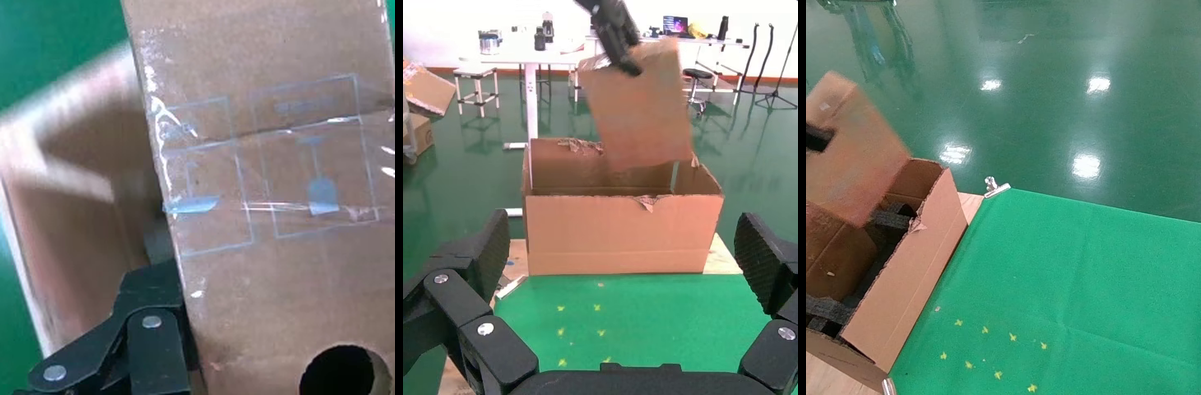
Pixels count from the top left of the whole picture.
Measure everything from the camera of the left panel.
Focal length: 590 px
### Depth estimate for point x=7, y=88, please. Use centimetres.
63.5

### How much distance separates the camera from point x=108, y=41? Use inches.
24.0

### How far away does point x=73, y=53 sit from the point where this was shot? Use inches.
24.3

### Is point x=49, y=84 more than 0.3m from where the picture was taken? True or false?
true

